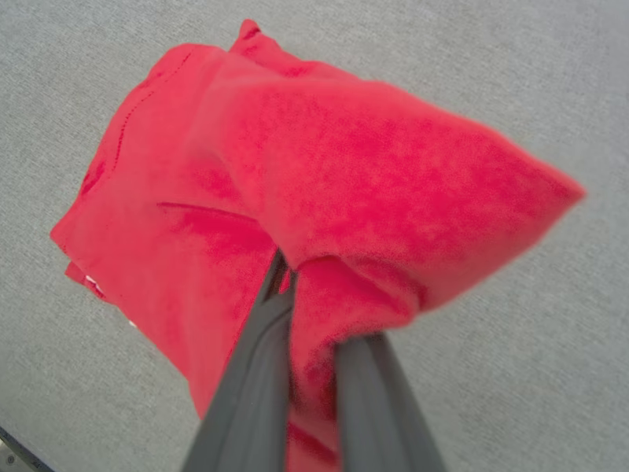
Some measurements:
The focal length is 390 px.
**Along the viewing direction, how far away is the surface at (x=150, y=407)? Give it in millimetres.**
224 millimetres

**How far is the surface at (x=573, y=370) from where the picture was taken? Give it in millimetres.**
221 millimetres

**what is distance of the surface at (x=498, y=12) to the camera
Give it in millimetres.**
274 millimetres

